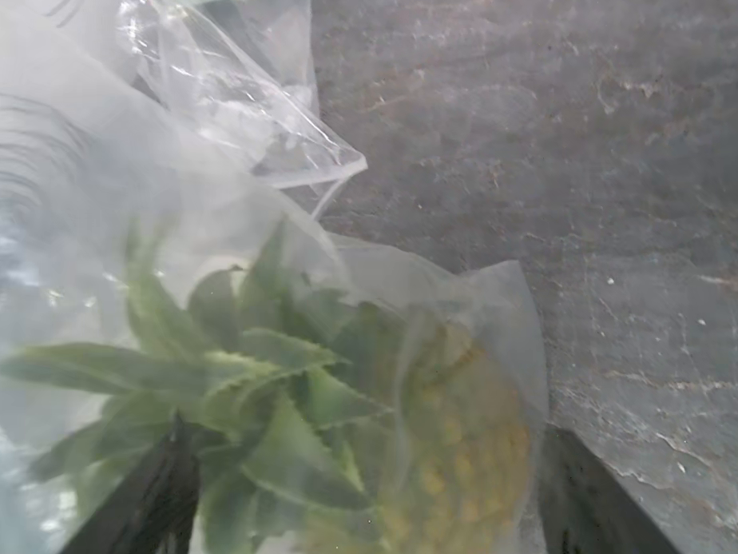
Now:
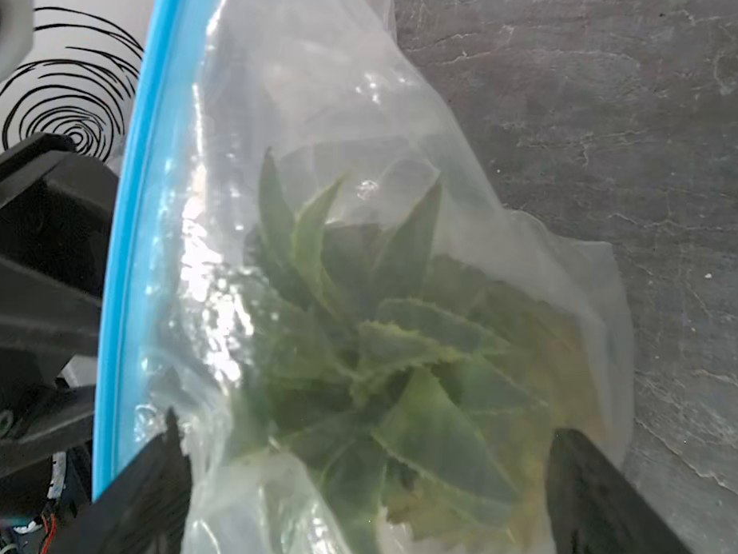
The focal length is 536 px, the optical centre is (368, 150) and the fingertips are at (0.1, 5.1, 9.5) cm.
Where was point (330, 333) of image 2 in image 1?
[187, 368]
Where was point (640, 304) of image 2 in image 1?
[555, 317]
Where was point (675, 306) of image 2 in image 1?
[585, 314]
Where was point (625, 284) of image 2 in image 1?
[537, 299]
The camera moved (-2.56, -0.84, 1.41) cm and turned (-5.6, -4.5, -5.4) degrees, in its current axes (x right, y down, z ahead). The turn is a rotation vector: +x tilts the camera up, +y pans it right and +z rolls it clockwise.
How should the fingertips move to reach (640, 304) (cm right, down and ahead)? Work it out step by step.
Match in image 1: (555, 317)
Lens distortion: small
Without the rotation = (555, 317) rotated by (5.6, 4.5, 5.4) degrees = (583, 284)
Disparity in x = 583 − 640 = -57 px
Pixels from centre = 583 − 368 = 215 px
Depth = (focal length × move right − pixels from centre × move ahead) / disparity = (536 × (-2.56) − 215 × 1.41) / (-57) = (-1372.16 − 303.15) / (-57) = -1675.31 / (-57) = 29.4 cm
Right of the camera ≈ 15.1 cm
Down from the camera ≈ 7.9 cm
Offset = (right, down, depth) − fingertips = (15.1, 7.9, 29.4) − (0.1, 5.1, 9.5) = (15.0, 2.8, 19.9) cm
Is that point where the fingertips would close? no
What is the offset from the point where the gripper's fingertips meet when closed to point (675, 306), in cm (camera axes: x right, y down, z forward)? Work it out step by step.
Match in image 1: (585, 314)
Lens distortion: small
Without the rotation = (585, 314) rotated by (5.6, 4.5, 5.4) degrees = (615, 284)
Disparity in x = 615 − 675 = -60 px
Pixels from centre = 615 − 368 = 247 px
Depth = (focal length × move right − pixels from centre × move ahead) / disparity = (536 × (-2.56) − 247 × 1.41) / (-60) = (-1372.16 − 348.27) / (-60) = -1720.43 / (-60) = 28.7 cm
Right of the camera ≈ 16.5 cm
Down from the camera ≈ 7.8 cm
Offset = (right, down, depth) − fingertips = (16.5, 7.8, 28.7) − (0.1, 5.1, 9.5) = (16.4, 2.7, 19.2) cm
Is that point where the fingertips would close? no
